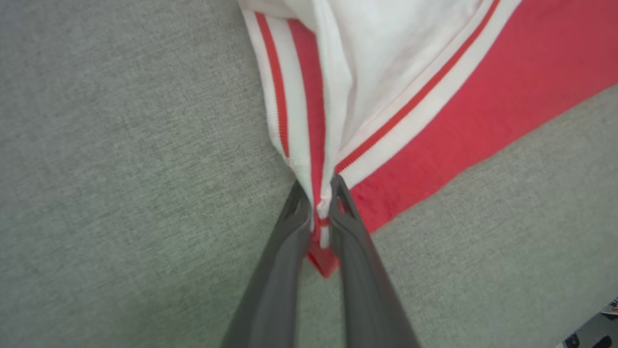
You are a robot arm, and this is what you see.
measured depth of the garment located at column 443, row 118 (metres): 0.109
real distance pixel column 484, row 113 to pixel column 40, row 280 (metres): 0.205
distant one of pixel column 574, row 137, pixel column 358, row 92: pixel column 574, row 137
pixel column 161, row 83 depth from viewpoint (metres): 0.099
